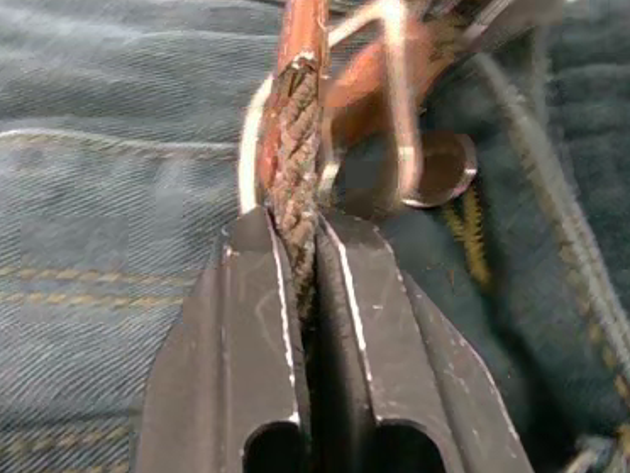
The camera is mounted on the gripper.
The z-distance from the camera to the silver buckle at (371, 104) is 12.8cm.
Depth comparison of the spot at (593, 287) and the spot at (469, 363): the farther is the spot at (593, 287).
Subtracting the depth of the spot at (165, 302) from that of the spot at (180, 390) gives -5.9cm.
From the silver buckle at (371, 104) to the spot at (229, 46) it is 4.8cm.
